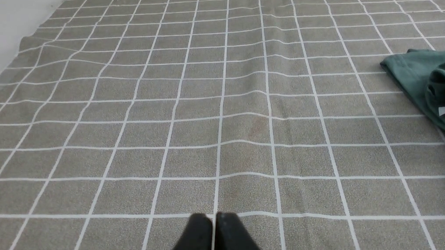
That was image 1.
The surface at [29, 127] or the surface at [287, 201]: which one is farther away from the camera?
surface at [29, 127]
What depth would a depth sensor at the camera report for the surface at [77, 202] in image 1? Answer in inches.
12.0
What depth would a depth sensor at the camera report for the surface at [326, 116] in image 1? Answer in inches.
14.9
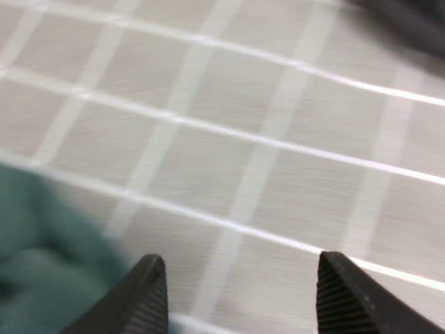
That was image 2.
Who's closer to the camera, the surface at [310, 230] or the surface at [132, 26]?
surface at [310, 230]
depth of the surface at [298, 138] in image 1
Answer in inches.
14.0
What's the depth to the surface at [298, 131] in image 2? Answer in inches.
7.0
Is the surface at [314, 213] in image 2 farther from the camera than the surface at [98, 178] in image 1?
No.
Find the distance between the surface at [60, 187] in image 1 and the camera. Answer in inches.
12.6
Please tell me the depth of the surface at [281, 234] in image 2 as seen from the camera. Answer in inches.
6.4
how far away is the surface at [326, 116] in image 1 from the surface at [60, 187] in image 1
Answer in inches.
9.7
